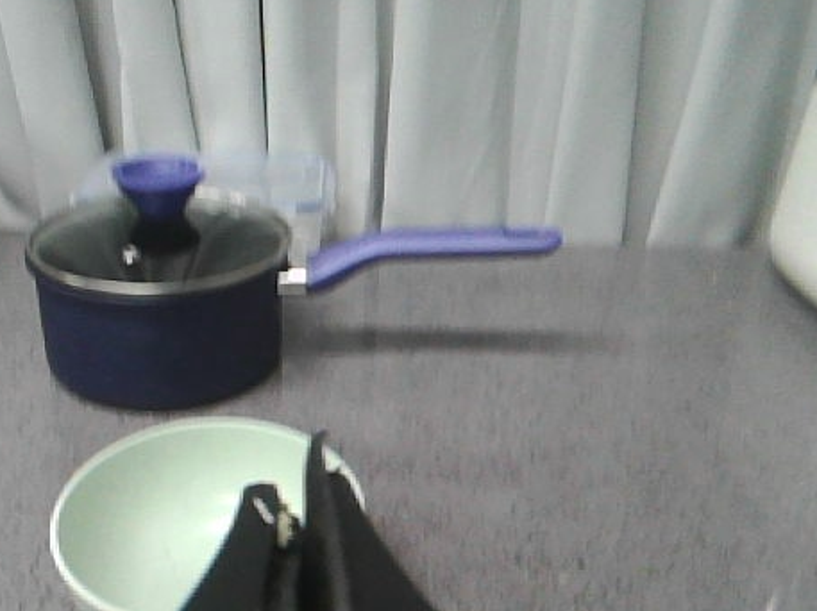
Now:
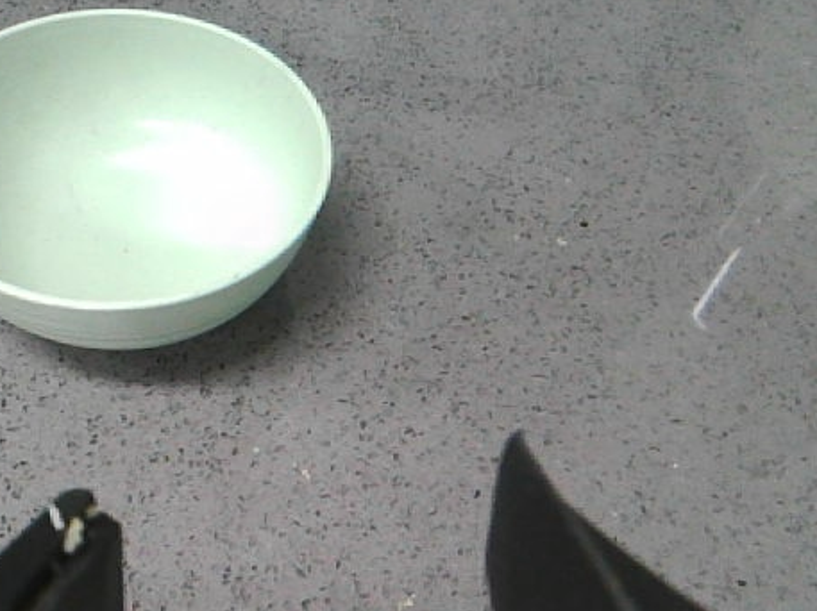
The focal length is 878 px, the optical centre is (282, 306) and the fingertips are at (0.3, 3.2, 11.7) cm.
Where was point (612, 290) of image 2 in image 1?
out of view
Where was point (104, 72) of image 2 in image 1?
[195, 463]
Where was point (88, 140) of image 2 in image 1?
[182, 516]
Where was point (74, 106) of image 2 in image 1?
[172, 491]
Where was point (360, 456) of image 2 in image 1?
out of view
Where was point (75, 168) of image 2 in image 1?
[172, 537]
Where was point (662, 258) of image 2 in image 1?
[649, 590]
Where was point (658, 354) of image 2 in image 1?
out of view
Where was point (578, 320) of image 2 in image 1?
out of view
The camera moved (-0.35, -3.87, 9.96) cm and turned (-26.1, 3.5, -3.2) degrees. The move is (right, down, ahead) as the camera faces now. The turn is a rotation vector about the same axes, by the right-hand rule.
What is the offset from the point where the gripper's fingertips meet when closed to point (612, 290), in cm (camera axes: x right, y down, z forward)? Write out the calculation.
In image 1: out of view, so can't triangulate
Estimated depth ≈ 32.6 cm
Right of the camera = (x - centre x) · depth / focal length = (612 - 282) · 32.6 / 878 = 12.3 cm
Down from the camera = (y - centre y) · depth / focal length = (290 - 306) · 32.6 / 878 = -0.6 cm
From the fingertips = (right, down, depth) - fingertips = (12.3, -0.6, 32.6) - (0.3, 3.2, 11.7) = (12.0, -3.8, 20.9) cm
Between the fingers? no
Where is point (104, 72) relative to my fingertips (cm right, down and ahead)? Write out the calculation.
In image 1: (195, 463)
Lens distortion: small
Corrected for the turn = (195, 463) rotated by (26.1, -3.5, 3.2) degrees = (139, 48)
Parallax in x = 139 - 104 = 35 px
Pixels from centre = 139 - 282 = -143 px
Depth = (focal length · move right - pixels from centre · move ahead) / parallax = (878 · (-0.35) - (-143) · 9.96) / 35 = (-307.3 - (-1424.28)) / 35 = 1116.98 / 35 = 31.9 cm
Right of the camera = (x - centre x) · depth / focal length = (104 - 282) · 31.9 / 878 = -6.5 cm
Down from the camera = (y - centre y) · depth / focal length = (72 - 306) · 31.9 / 878 = -8.5 cm
From the fingertips = (right, down, depth) - fingertips = (-6.5, -8.5, 31.9) - (0.3, 3.2, 11.7) = (-6.8, -11.7, 20.2) cm
Between the fingers? no
